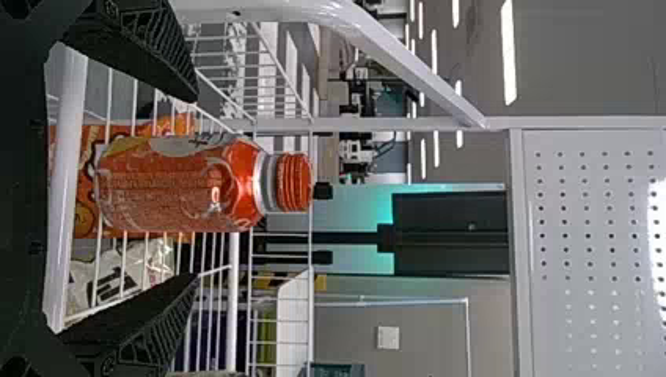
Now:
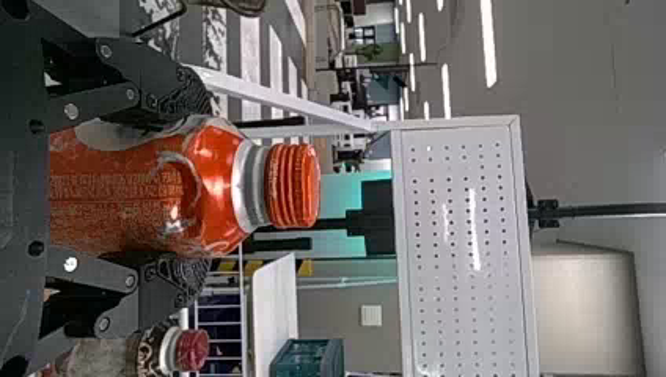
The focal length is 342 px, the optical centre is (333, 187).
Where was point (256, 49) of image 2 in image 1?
[273, 53]
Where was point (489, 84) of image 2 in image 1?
[507, 101]
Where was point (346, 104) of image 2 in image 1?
[354, 116]
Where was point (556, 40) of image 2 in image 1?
[587, 58]
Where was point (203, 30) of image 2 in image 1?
[224, 30]
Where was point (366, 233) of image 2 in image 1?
[397, 249]
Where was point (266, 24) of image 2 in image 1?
[283, 29]
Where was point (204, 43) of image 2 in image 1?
[225, 43]
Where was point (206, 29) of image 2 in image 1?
[227, 29]
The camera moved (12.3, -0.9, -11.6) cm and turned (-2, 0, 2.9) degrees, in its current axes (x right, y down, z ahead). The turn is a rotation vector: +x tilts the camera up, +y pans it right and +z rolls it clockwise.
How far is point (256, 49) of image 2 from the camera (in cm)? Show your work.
Match in image 1: (273, 53)
Lens distortion: small
With the camera's turn undone = (273, 53) rotated by (2, 0, -2.9) degrees = (265, 42)
Disparity in x = 265 − 256 = 9 px, too small to triangulate
Estimated depth ≈ 367.0 cm
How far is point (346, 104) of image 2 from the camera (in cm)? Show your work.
Match in image 1: (354, 116)
Lens distortion: small
With the camera's turn undone = (354, 116) rotated by (2, 0, -2.9) degrees = (350, 102)
Disparity in x = 350 − 346 = 4 px, too small to triangulate
Estimated depth ≈ 835.8 cm
